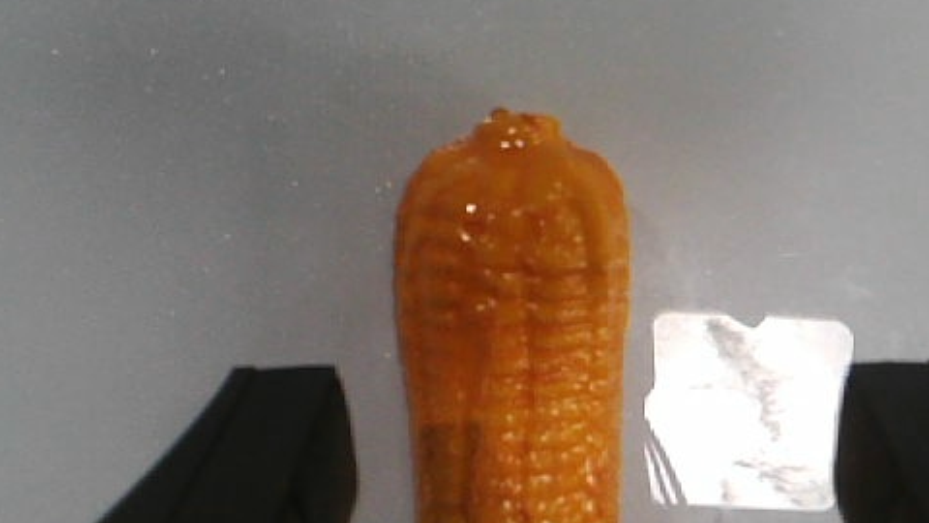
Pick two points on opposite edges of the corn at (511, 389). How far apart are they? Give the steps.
True span ≈ 3.9 cm
Edge pixels: (407, 389), (620, 389)
Apparent span = 620 − 407 = 213 px
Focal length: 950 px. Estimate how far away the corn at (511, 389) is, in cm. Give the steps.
Distance from the camera = focal length × true span / apparent span = 950 × 3.9 / 213 = 17.4 cm
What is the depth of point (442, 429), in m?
0.168
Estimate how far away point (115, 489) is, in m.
0.212
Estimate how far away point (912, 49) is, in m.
0.203
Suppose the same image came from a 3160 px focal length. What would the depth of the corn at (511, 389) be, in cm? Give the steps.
Distance from the camera = focal length × true span / apparent span = 3160 × 3.9 / 213 = 57.9 cm
